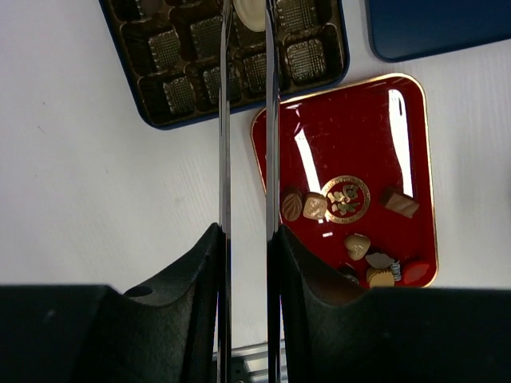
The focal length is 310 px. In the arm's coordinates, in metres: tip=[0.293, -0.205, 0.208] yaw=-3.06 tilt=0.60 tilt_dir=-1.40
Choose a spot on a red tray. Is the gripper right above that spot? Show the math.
Red tray: pixel (336, 135)
Going straight down, the gripper lands at: (260, 161)
Error right in the picture ≈ 0.077 m
Error up in the picture ≈ 0.028 m
Picture right, in the arm's axes = (cos(yaw), sin(yaw)) = (cos(-3.06), sin(-3.06)) = (-0.997, -0.082)
Picture up, in the arm's axes = (-sin(yaw), cos(yaw)) = (0.082, -0.997)
Move = error right · picture right + error up · picture up = 0.077 · (-0.997, -0.082) + 0.028 · (0.082, -0.997) = (-0.074, -0.034) m
New position = tip + move = (0.293, -0.205) + (-0.074, -0.034) = (0.219, -0.239) m
Length of the move = √((-0.074)² + (-0.034)²) = 0.081 m
Lined up (within 0.02 m)? 0.081 ≥ 0.02, so no
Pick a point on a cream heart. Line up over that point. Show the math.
Cream heart: pixel (357, 243)
Going straight down, the gripper lands at: (260, 161)
Error right in the picture ≈ 0.108 m
Error up in the picture ≈ -0.090 m
Picture right, in the arm's axes = (cos(yaw), sin(yaw)) = (cos(-3.06), sin(-3.06)) = (-0.997, -0.082)
Picture up, in the arm's axes = (-sin(yaw), cos(yaw)) = (0.082, -0.997)
Move = error right · picture right + error up · picture up = 0.108 · (-0.997, -0.082) + (-0.090) · (0.082, -0.997) = (-0.115, 0.081) m
New position = tip + move = (0.293, -0.205) + (-0.115, 0.081) = (0.178, -0.124) m
Length of the move = √((-0.115)² + 0.081²) = 0.141 m
Lined up to begin with (within 0.02 m)? 0.141 ≥ 0.02, so no
